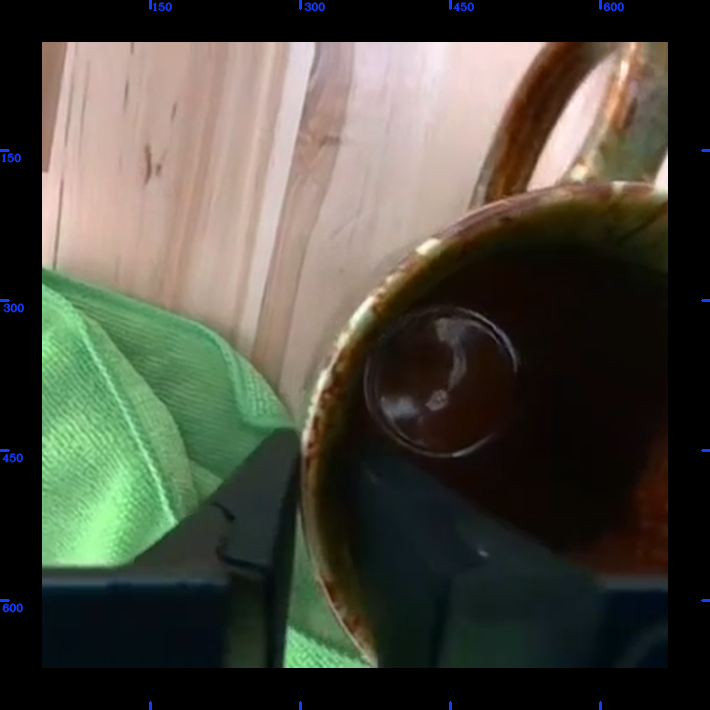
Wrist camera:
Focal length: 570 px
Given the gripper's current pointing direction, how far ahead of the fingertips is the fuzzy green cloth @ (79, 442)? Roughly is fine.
About 7 centimeters
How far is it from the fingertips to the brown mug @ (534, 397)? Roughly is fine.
About 7 centimeters
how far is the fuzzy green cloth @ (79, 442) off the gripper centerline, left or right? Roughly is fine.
Left: 7 centimeters
